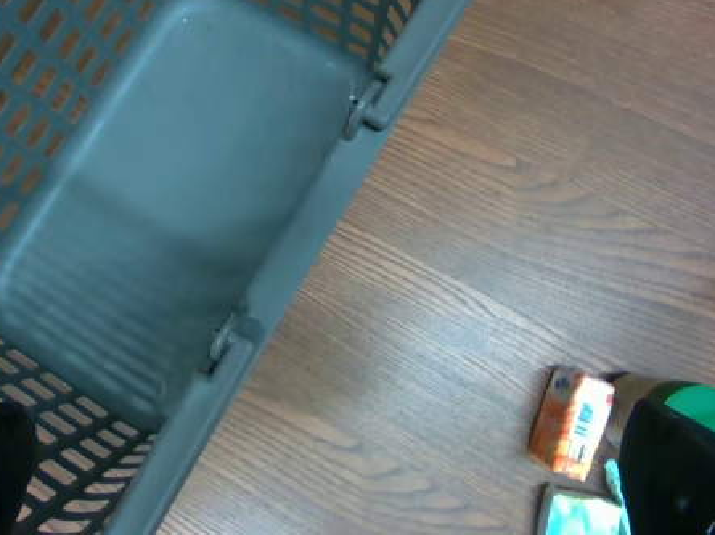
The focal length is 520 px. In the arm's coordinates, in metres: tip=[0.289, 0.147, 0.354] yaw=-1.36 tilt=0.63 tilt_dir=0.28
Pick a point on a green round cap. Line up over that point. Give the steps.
Green round cap: pixel (704, 404)
Where the gripper would land: (330, 358)
Offset right in the picture ~ 0.253 m
Offset up in the picture ~ -0.025 m
Picture right, in the arm's axes = (cos(yaw), sin(yaw)) = (cos(-1.36), sin(-1.36)) = (0.209, -0.978)
Picture up, in the arm's axes = (-sin(yaw), cos(yaw)) = (0.978, 0.209)
Move = offset right * picture right + offset up * picture up = 0.253 * (0.209, -0.978) + (-0.025) * (0.978, 0.209) = (0.028, -0.253) m
Target = tip + move = (0.289, 0.147) + (0.028, -0.253) = (0.317, -0.106) m
Distance to move = sqrt(0.028**2 + (-0.253)**2) = 0.255 m
Already lined up (within 0.02 m)? 0.255 >= 0.02, so no
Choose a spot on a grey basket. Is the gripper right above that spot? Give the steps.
Grey basket: pixel (93, 130)
Where the gripper would land: (330, 358)
Offset right in the picture ~ -0.212 m
Offset up in the picture ~ 0.197 m
Picture right, in the arm's axes = (cos(yaw), sin(yaw)) = (cos(-1.36), sin(-1.36)) = (0.209, -0.978)
Picture up, in the arm's axes = (-sin(yaw), cos(yaw)) = (0.978, 0.209)
Move = offset right * picture right + offset up * picture up = -0.212 * (0.209, -0.978) + 0.197 * (0.978, 0.209) = (0.148, 0.249) m
Target = tip + move = (0.289, 0.147) + (0.148, 0.249) = (0.437, 0.396) m
Distance to move = sqrt(0.148**2 + 0.249**2) = 0.290 m
Lined up (within 0.02 m)? 0.290 >= 0.02, so no
